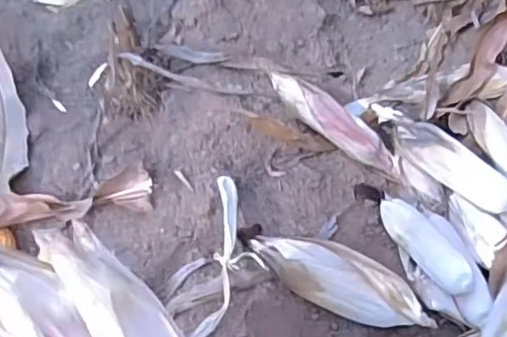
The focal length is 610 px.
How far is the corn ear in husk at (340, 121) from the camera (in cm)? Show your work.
Endpoints: (268, 73), (398, 171)
Real size ≈ 30.6 cm
Size in the image = √((398 − 268)² + (171 − 73)²) = 163 px
Depth = focal length × real size / size in the image = 610 × 30.6 / 163 = 114.5 cm
